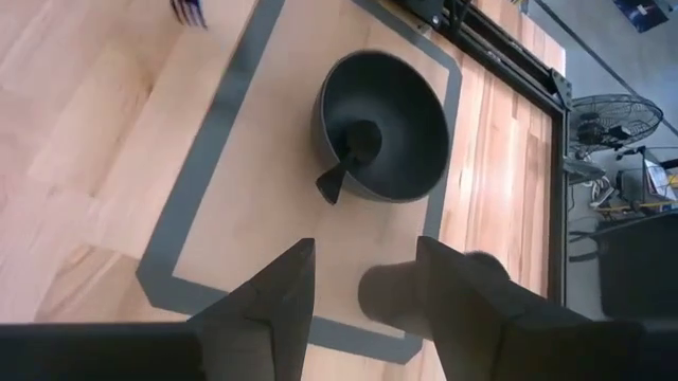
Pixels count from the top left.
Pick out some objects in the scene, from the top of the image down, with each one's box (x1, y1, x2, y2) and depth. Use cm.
black metal rail: [394, 0, 571, 306]; 49.9 cm
black bowl: [311, 51, 450, 202]; 36.9 cm
black fan: [569, 94, 663, 158]; 165.4 cm
black spoon: [316, 121, 382, 205]; 37.4 cm

